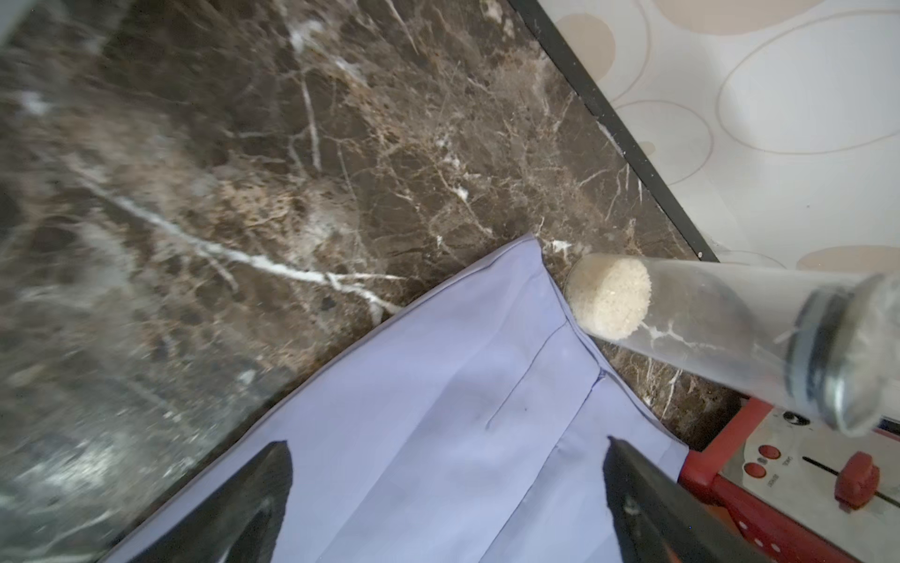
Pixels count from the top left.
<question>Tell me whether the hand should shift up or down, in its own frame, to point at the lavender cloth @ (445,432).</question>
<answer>Down.</answer>
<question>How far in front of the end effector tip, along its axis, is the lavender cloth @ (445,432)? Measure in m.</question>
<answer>~0.092 m.</answer>
